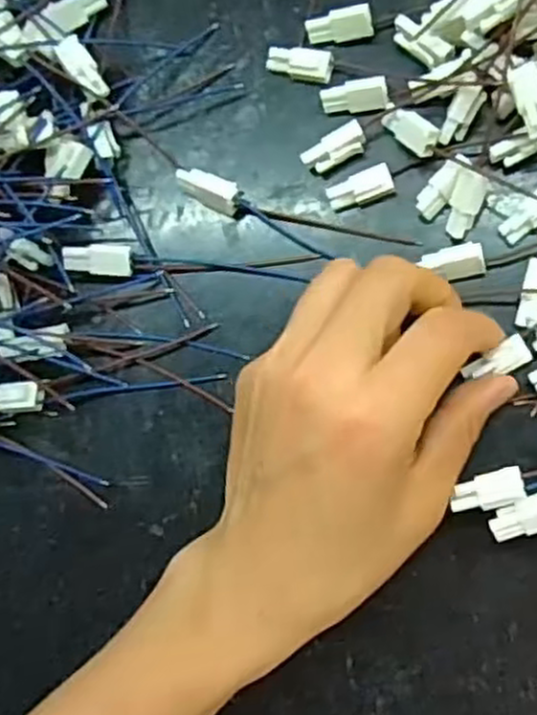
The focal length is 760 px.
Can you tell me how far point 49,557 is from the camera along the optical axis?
303 mm

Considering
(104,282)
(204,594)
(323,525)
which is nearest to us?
(323,525)

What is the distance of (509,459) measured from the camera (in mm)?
264

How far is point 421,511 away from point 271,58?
181 mm

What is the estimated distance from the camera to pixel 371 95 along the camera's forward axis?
0.929ft

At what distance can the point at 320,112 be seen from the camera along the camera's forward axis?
296mm

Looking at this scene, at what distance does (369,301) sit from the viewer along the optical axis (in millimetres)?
237

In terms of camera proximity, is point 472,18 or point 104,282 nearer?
point 472,18

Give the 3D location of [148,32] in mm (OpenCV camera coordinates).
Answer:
(-47, -132, 316)

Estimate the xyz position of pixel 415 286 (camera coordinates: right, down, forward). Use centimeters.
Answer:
(4.9, -2.3, 24.5)

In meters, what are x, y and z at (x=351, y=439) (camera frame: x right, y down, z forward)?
(0.024, 0.023, 0.214)

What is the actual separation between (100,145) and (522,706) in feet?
0.849

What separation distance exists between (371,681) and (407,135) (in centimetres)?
19.8

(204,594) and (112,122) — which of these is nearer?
(204,594)

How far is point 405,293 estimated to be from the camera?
0.242 m

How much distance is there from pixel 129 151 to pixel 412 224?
0.384 ft

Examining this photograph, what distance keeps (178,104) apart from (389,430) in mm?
170

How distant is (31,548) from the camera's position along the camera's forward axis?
1.002ft

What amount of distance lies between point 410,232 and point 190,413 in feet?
0.354

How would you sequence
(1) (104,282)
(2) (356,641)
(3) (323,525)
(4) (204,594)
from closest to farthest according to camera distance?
(3) (323,525) < (4) (204,594) < (2) (356,641) < (1) (104,282)

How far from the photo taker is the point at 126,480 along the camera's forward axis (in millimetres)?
298

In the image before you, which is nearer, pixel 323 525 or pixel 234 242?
pixel 323 525

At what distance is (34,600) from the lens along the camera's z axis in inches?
11.94
